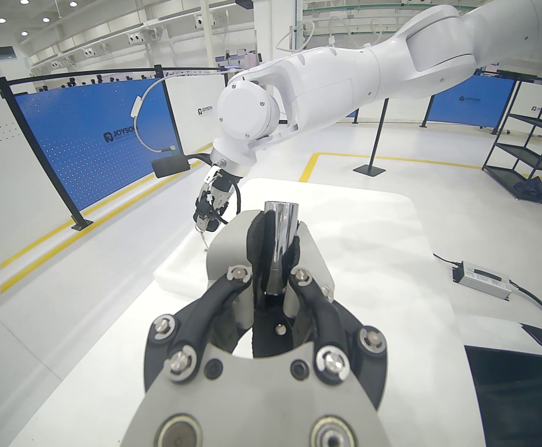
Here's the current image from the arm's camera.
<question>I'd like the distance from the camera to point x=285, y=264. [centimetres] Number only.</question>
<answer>11.4</answer>
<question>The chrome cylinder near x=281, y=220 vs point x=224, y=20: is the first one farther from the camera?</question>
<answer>No.</answer>
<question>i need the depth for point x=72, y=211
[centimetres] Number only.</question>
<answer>171.7</answer>
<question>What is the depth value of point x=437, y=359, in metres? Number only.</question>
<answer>0.294</answer>
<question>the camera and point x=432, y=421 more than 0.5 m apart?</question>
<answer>No.</answer>
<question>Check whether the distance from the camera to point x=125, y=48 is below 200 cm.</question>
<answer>No.</answer>
